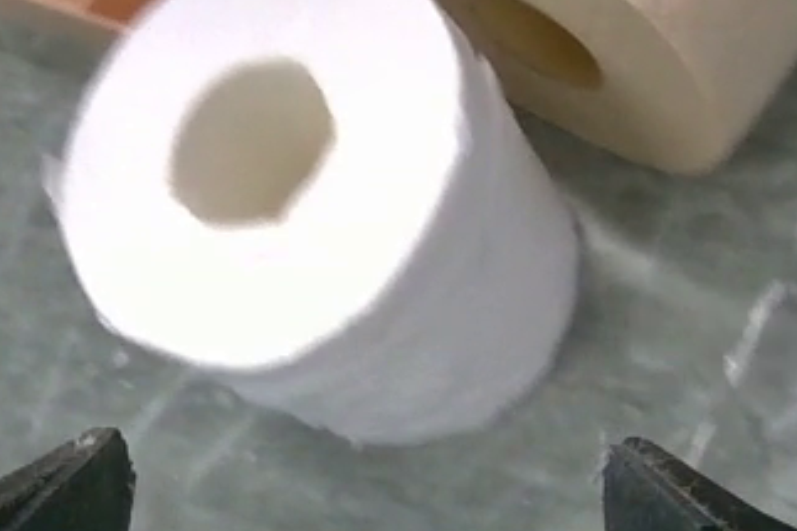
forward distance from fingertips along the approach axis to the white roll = 7.1 centimeters.
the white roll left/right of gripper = Left.
